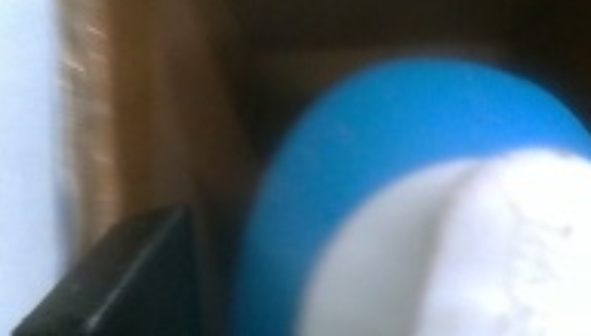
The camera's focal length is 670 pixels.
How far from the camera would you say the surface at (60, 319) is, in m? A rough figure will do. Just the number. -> 0.06
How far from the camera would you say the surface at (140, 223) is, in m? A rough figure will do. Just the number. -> 0.09
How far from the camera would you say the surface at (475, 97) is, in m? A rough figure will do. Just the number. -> 0.08
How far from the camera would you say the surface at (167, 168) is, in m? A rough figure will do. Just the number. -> 0.12
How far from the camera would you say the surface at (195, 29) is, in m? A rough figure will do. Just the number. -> 0.15
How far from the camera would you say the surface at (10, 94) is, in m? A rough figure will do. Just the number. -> 0.27
